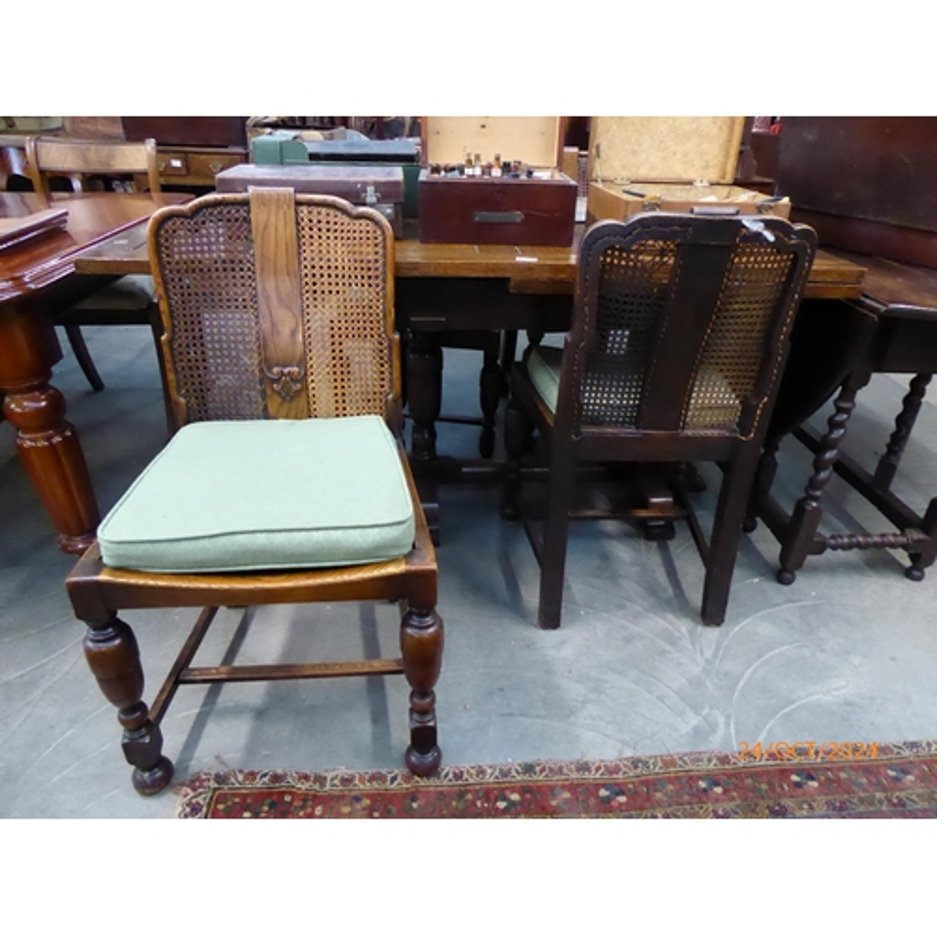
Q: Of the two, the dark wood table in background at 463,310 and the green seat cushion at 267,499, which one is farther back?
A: The dark wood table in background
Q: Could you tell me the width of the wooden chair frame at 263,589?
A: 52 cm
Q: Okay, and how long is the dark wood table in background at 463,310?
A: 151 cm
